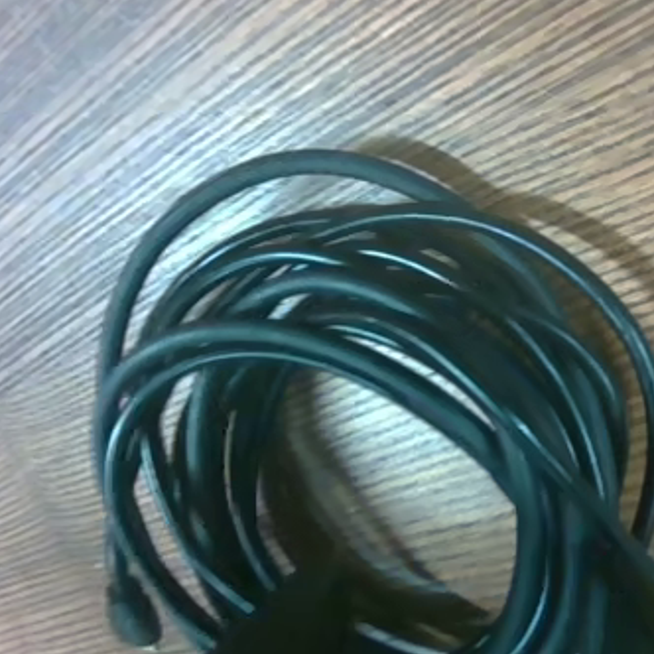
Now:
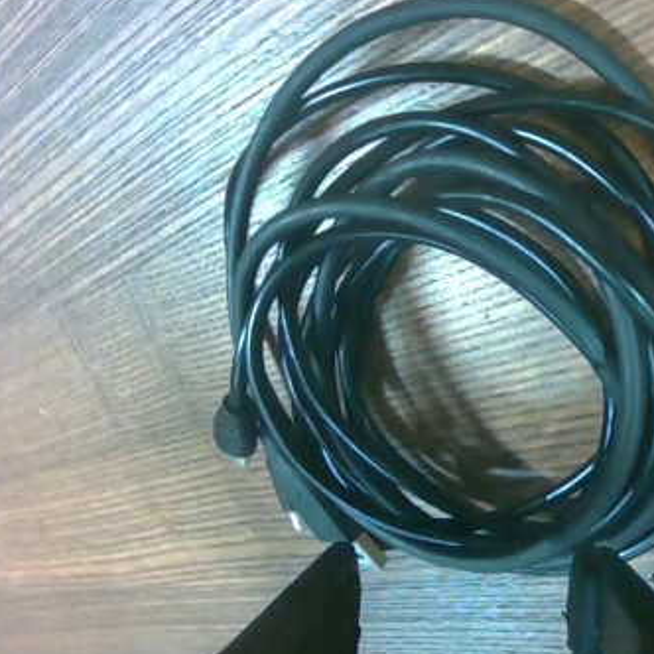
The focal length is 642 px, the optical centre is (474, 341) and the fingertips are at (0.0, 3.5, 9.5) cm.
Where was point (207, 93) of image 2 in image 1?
[61, 221]
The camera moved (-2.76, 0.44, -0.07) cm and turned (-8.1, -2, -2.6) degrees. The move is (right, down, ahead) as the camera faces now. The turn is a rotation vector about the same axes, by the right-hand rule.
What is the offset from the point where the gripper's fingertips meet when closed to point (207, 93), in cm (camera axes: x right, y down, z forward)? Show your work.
Same point in image 1: (61, 221)
Lens distortion: small
Without the rotation = (61, 221) rotated by (8.1, 2, 2.6) degrees = (85, 109)
Parallax in x = 85 − 207 = -122 px
Pixels from centre = 85 − 474 = -389 px
Depth = (focal length × move right − pixels from centre × move ahead) ÷ parallax = (642 × (-2.76) − (-389) × (-0.07)) ÷ (-122) = (-1771.92 − 27.23) ÷ (-122) = -1799.15 ÷ (-122) = 14.7 cm
Right of the camera = (x − centre x) × depth ÷ focal length = (207 − 474) × 14.7 ÷ 642 = -6.1 cm
Down from the camera = (y − centre y) × depth ÷ focal length = (93 − 341) × 14.7 ÷ 642 = -5.7 cm
From the fingertips = (right, down, depth) − fingertips = (-6.1, -5.7, 14.7) − (0.0, 3.5, 9.5) = (-6.1, -9.2, 5.2) cm
Would the fingertips close on that exact spot? no
